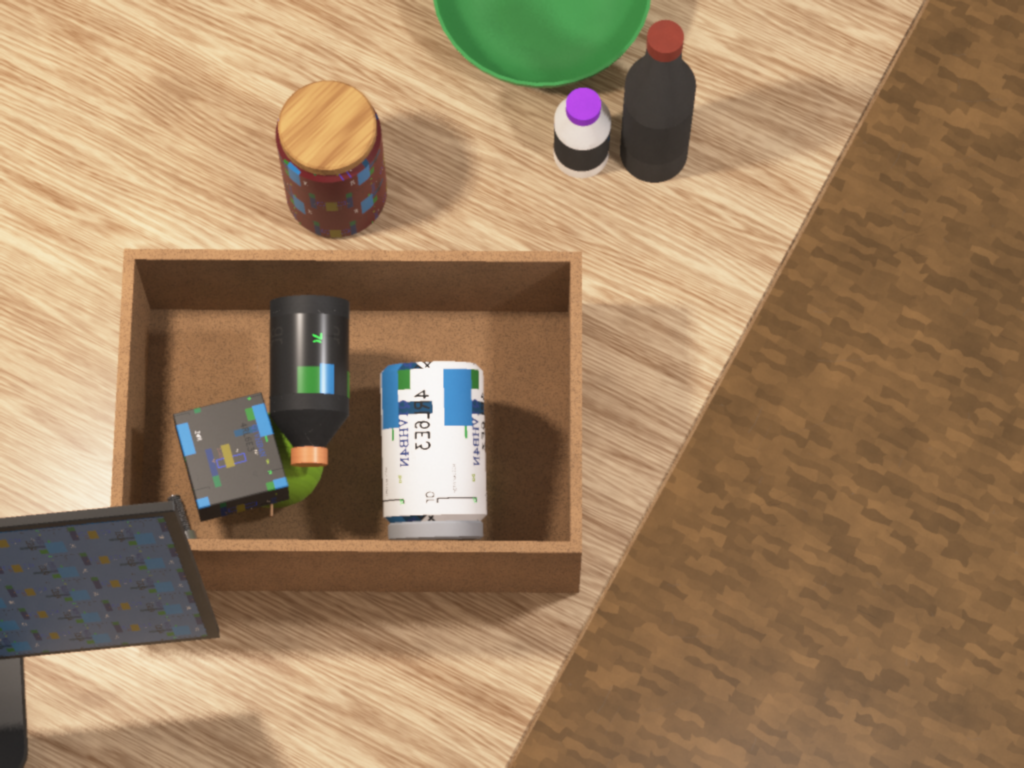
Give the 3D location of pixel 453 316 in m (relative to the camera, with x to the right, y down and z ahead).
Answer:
(-0.051, -0.058, 2.658)

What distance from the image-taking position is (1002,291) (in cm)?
343.3

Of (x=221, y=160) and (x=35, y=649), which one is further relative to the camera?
(x=221, y=160)

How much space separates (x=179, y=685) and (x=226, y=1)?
2.066ft

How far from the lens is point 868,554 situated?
131.18 inches

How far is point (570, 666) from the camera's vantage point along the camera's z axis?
329.1cm

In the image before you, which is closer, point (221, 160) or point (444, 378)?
point (444, 378)

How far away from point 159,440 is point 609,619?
2.701 ft

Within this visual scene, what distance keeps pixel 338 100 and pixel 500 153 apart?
20.0 cm

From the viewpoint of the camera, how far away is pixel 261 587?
2.57 metres

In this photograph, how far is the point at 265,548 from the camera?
2.47 m

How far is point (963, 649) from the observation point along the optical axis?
329.6 cm

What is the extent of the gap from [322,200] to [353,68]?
0.614 ft

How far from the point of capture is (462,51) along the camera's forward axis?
268.9 cm

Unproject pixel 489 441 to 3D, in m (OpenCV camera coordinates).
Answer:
(-0.019, 0.049, 2.620)

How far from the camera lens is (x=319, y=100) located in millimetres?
2569

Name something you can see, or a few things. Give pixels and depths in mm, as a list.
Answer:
- jar (332,158): 2551 mm
